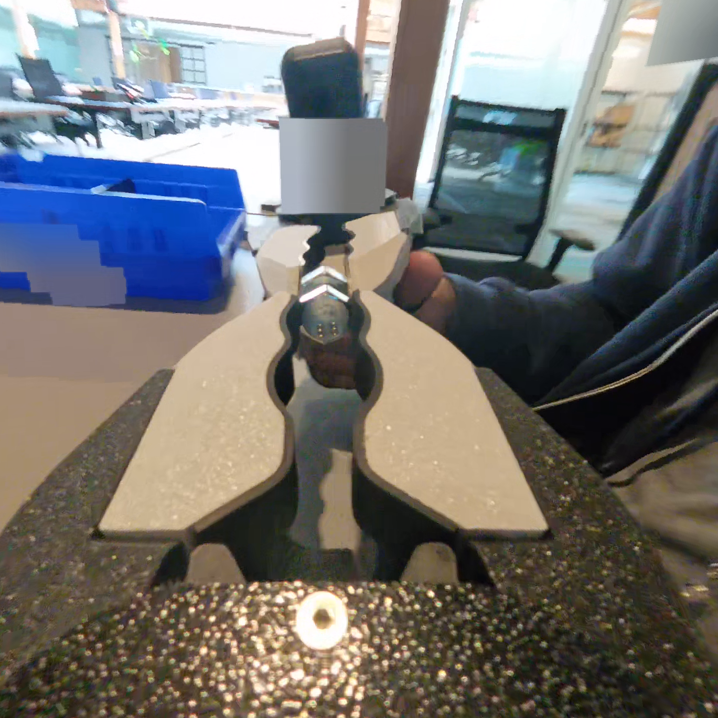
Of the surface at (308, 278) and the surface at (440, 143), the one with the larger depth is the surface at (440, 143).
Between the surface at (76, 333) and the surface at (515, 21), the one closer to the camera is the surface at (76, 333).
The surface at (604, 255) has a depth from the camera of 15.7 inches.
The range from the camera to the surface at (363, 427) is 3.2 inches.
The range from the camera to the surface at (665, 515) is 10.1 inches.
